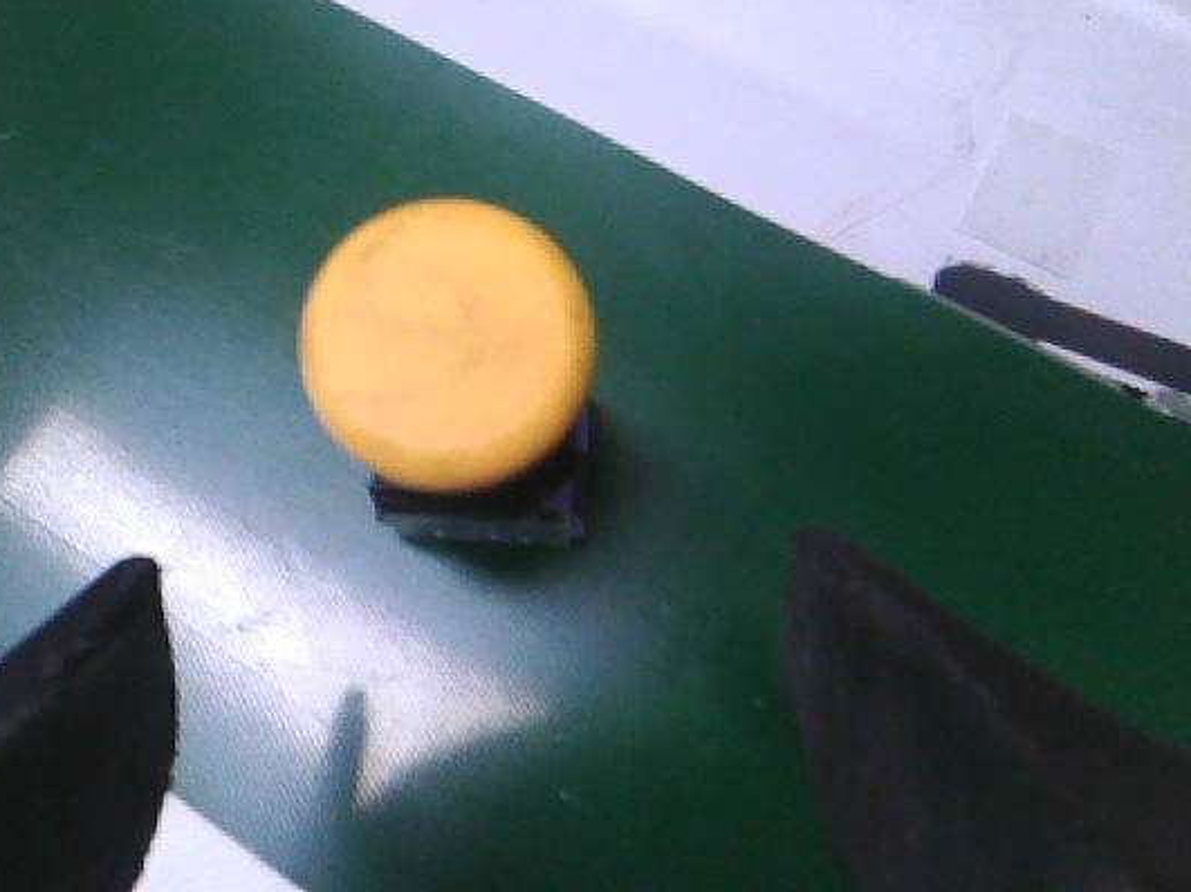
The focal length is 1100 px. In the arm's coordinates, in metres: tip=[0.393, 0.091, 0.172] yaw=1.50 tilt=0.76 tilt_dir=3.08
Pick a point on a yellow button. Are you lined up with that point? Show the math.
Yellow button: pixel (445, 332)
Where the gripper would land if lowered straight down: (500, 700)
Error right in the picture: about -0.006 m
Error up in the picture: about 0.041 m
Picture right, in the arm's axes = (cos(yaw), sin(yaw)) = (cos(1.50), sin(1.50)) = (0.071, 0.997)
Picture up, in the arm's axes = (-sin(yaw), cos(yaw)) = (-0.997, 0.071)
Move = error right * picture right + error up * picture up = -0.006 * (0.071, 0.997) + 0.041 * (-0.997, 0.071) = (-0.041, -0.003) m
New position = tip + move = (0.393, 0.091) + (-0.041, -0.003) = (0.352, 0.088) m
Distance to move = sqrt((-0.041)^2 + (-0.003)^2) = 0.041 m
Lined up (within 0.02 m)? 0.041 >= 0.02, so no
